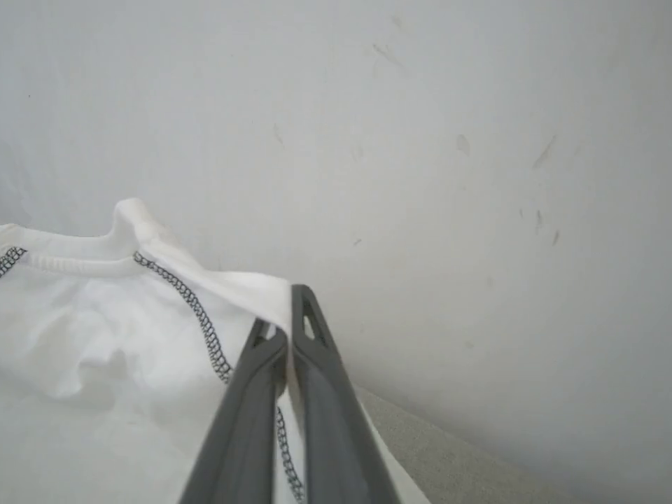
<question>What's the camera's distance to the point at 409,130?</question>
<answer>Estimated at 33.1 centimeters.</answer>
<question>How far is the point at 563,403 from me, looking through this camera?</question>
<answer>Close to 38.8 centimeters.</answer>
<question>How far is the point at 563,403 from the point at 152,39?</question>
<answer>About 64.2 centimeters apart.</answer>
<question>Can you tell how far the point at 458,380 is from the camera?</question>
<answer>Around 43.9 centimeters.</answer>
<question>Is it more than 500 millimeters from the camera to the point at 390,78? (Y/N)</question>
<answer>N</answer>
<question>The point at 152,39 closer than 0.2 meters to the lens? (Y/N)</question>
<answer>N</answer>
